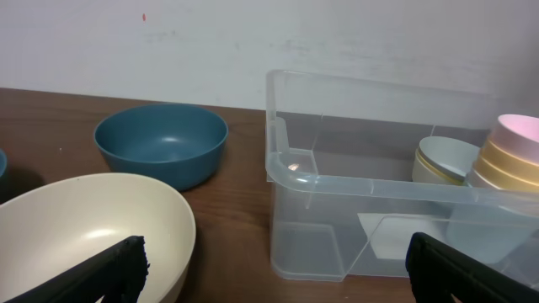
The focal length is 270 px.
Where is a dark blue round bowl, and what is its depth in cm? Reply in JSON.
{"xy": [160, 140], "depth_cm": 43.6}
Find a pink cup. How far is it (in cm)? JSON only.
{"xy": [515, 130], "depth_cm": 23.9}
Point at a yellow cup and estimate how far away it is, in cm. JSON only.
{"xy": [519, 167], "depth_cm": 23.8}
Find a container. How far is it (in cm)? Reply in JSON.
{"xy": [349, 125], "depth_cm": 45.7}
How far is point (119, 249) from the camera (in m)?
0.081
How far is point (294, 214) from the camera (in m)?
0.215
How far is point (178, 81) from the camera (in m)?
0.574
